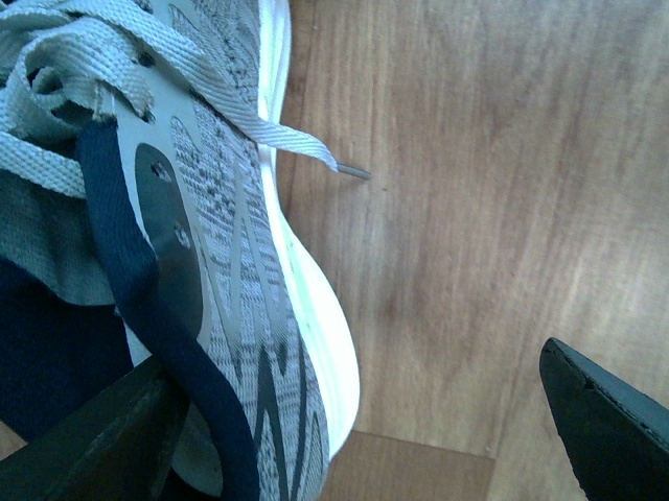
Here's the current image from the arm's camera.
Say the move that gets the fingers lined up with the sneaker @ (159,88). (in inches) Roughly is fine.
=> 2 left / 2 up
Would the sneaker @ (159,88) remain out ahead of the end effector after it moves 1.7 inches forward? Return a boolean.
=> false
